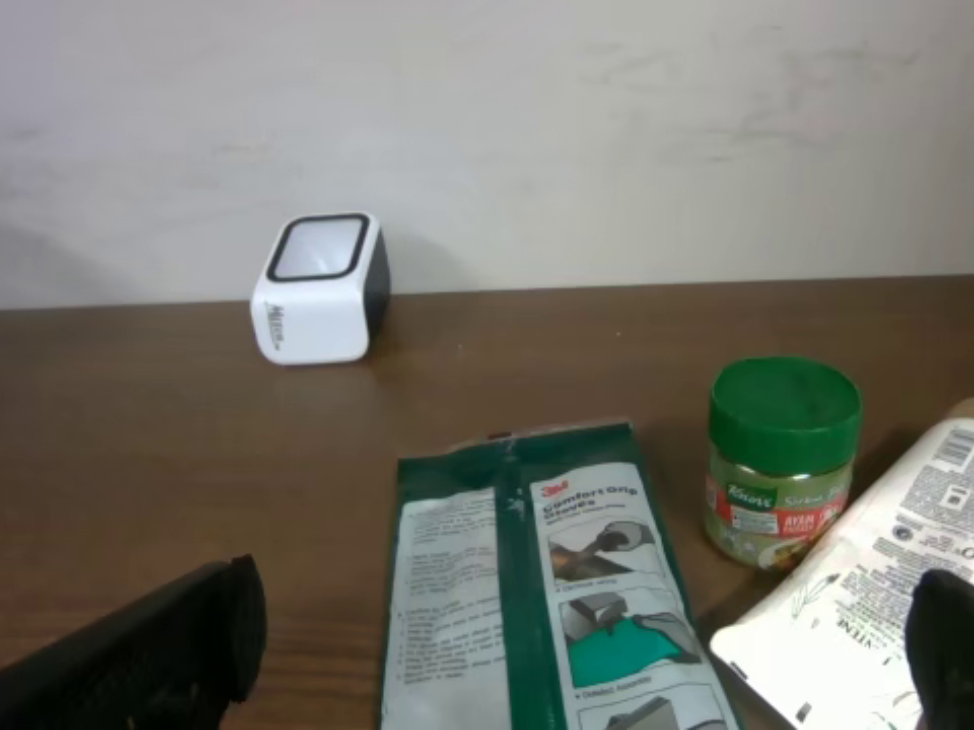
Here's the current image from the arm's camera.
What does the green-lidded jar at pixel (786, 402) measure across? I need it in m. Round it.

About 0.06 m, judging by the image.

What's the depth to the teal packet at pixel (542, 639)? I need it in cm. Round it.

27 cm, roughly.

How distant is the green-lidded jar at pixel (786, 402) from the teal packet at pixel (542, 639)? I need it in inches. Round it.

It comes to 6 in.

